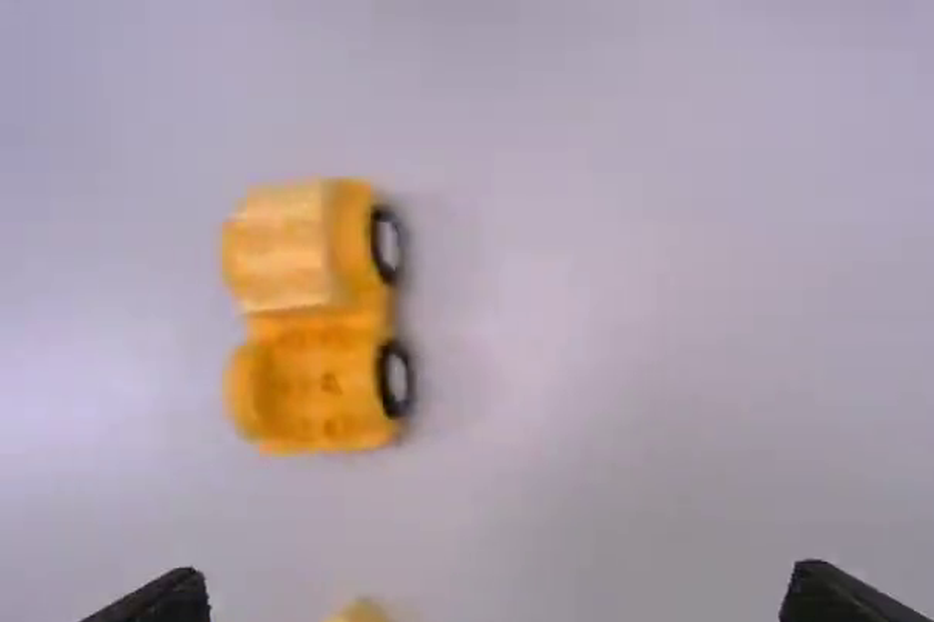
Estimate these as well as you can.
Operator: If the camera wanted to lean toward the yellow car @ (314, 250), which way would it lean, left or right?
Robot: left
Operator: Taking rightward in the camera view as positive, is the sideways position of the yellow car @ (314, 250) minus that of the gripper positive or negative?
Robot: negative
